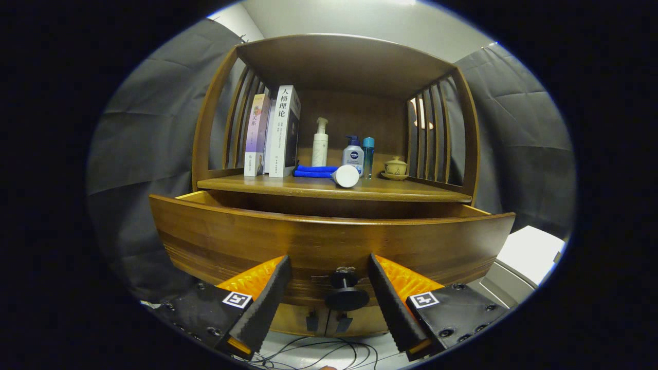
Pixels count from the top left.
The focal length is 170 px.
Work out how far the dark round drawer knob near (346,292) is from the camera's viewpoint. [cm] Estimated at 10.9 cm.
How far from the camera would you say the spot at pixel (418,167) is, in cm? About 50.3 cm from the camera.
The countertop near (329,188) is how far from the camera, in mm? 259 mm from the camera.
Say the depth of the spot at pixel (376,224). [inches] Roughly 5.5 in from the viewpoint.
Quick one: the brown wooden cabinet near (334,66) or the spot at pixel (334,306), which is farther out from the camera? The brown wooden cabinet near (334,66) lies farther out.
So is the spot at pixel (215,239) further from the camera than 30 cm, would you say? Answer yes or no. No
